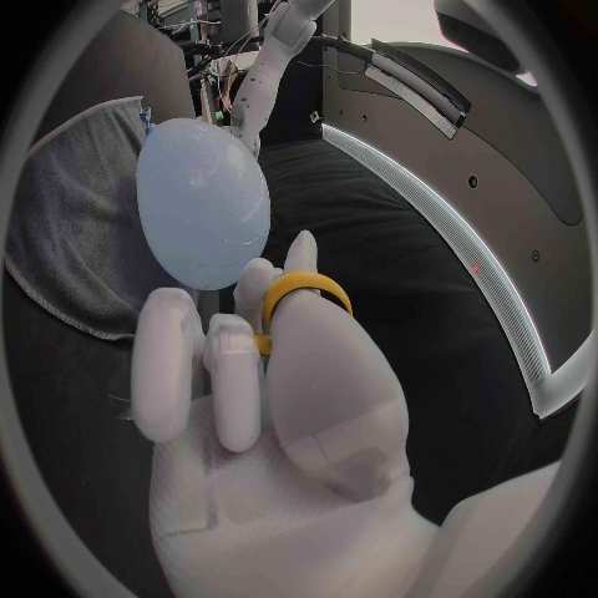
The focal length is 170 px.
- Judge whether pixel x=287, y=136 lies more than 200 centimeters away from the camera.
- yes
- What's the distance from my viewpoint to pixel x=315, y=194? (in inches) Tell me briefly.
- Pixel x=315, y=194 has a depth from the camera of 55.7 inches.
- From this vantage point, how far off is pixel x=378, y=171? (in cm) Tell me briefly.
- In this image, the depth of pixel x=378, y=171 is roughly 166.7 centimeters.
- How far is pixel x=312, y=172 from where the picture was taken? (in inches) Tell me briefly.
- From the lens, pixel x=312, y=172 is about 66.1 inches away.
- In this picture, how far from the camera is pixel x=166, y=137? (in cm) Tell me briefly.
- Pixel x=166, y=137 appears at a camera distance of 11.4 centimeters.
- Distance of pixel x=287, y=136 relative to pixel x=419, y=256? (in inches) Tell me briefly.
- Pixel x=419, y=256 and pixel x=287, y=136 are 101.8 inches apart.
